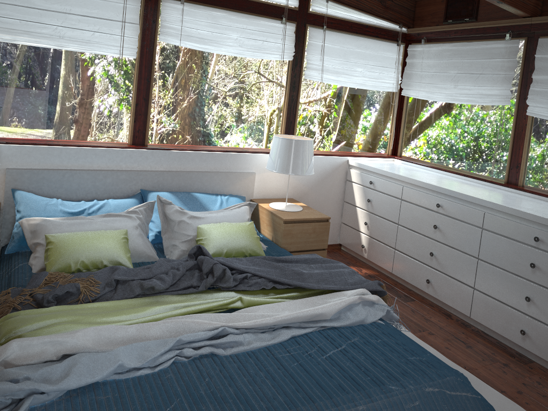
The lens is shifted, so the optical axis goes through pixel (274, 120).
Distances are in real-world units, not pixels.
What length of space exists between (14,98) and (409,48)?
3.59 meters

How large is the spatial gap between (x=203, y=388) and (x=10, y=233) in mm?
2085

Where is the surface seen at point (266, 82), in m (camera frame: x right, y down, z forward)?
(-0.06, -0.35, 4.17)

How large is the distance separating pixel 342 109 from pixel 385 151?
0.73 metres

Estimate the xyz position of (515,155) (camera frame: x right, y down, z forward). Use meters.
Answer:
(1.95, 0.28, 3.77)

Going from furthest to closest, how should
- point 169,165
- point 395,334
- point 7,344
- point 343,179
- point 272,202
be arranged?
1. point 343,179
2. point 272,202
3. point 169,165
4. point 395,334
5. point 7,344

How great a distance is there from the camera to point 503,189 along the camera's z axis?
12.2 ft

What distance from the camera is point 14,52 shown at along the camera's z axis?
3232 millimetres

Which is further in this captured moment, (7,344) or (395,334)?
(395,334)

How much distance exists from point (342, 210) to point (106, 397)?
315 cm

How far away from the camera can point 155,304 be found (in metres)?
2.25

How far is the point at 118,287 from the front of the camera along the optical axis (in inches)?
92.0

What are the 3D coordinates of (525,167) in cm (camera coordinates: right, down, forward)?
(199, 37, 369)

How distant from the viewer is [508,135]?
12.6 feet

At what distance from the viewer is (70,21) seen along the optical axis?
3355 millimetres

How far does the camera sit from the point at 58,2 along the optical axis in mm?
3302

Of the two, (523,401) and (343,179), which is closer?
(523,401)

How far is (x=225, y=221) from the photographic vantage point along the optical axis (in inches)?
129

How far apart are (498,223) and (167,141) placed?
2509 mm

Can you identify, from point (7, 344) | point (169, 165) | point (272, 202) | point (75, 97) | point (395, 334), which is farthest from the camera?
point (272, 202)

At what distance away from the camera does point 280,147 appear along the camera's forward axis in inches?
146

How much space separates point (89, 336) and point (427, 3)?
4.26 metres

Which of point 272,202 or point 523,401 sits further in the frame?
point 272,202
